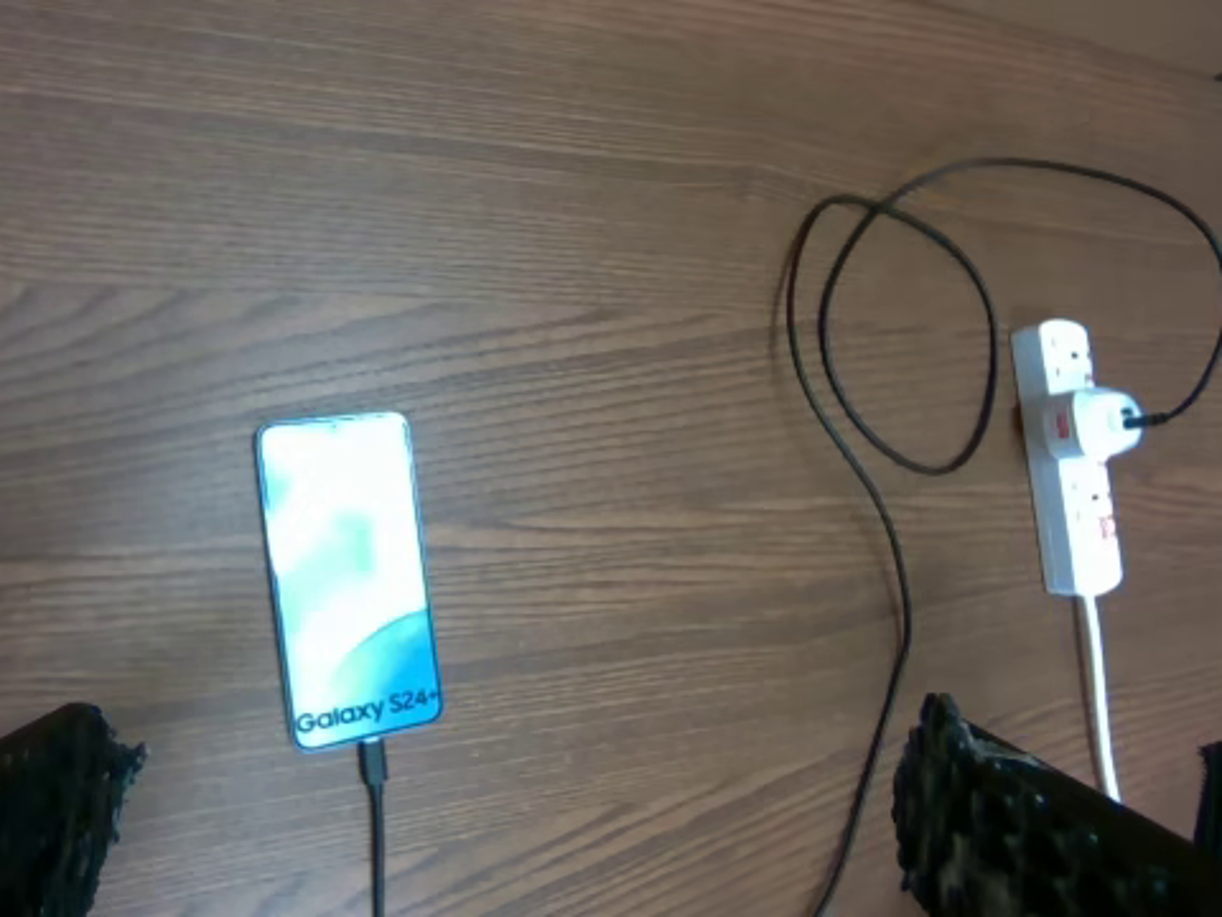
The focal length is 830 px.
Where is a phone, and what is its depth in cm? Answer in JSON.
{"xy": [334, 459], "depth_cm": 40.8}
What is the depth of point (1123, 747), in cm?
64.8
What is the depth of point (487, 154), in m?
0.469
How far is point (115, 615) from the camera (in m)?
0.371
